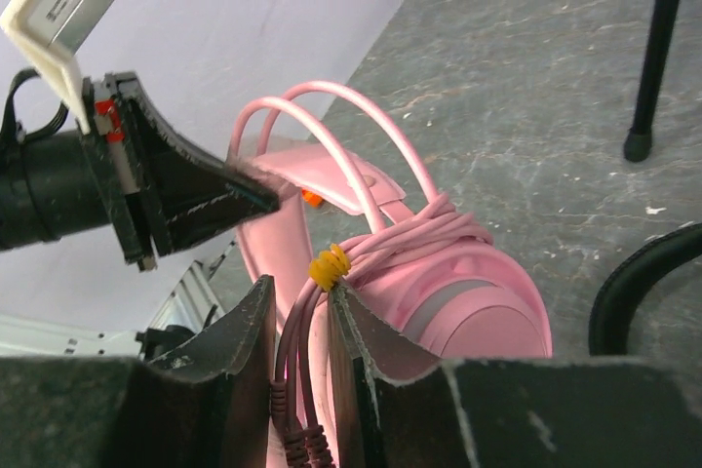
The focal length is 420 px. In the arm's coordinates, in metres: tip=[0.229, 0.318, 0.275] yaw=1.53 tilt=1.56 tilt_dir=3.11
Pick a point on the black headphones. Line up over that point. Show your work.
Black headphones: pixel (688, 243)
Spot straight below the gripper: (543, 427)
Error right in the picture ≈ 0.128 m
Error up in the picture ≈ 0.081 m
Picture right, in the arm's axes = (cos(yaw), sin(yaw)) = (cos(1.53), sin(1.53)) = (0.041, 0.999)
Picture up, in the arm's axes = (-sin(yaw), cos(yaw)) = (-0.999, 0.041)
Move = error right × picture right + error up × picture up = 0.128 × (0.041, 0.999) + 0.081 × (-0.999, 0.041) = (-0.076, 0.131) m
Goal = tip + move = (0.229, 0.318) + (-0.076, 0.131) = (0.153, 0.449) m
Length of the move = √((-0.076)² + 0.131²) = 0.151 m
Already lined up (within 0.02 m)? 0.151 ≥ 0.02, so no
